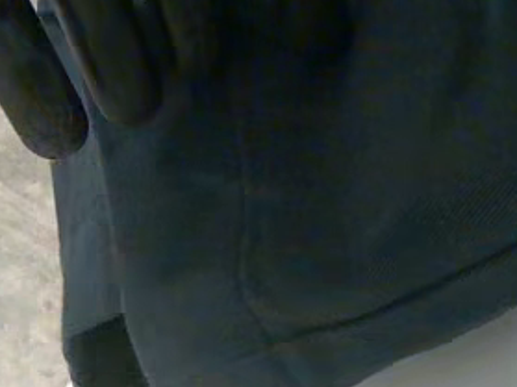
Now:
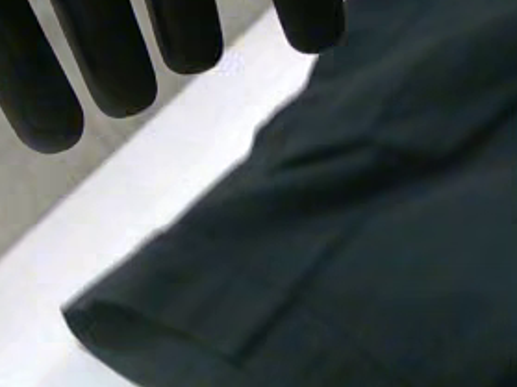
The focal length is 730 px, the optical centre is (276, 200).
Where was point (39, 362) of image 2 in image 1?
out of view
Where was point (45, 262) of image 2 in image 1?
out of view
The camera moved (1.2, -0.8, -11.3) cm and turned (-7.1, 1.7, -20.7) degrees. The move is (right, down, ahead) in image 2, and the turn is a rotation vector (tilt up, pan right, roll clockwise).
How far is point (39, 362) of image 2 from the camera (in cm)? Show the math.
Same point in image 1: out of view, so can't triangulate
Estimated depth ≈ 39.5 cm
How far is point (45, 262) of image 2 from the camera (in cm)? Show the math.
Same point in image 1: out of view, so can't triangulate
Estimated depth ≈ 51.7 cm
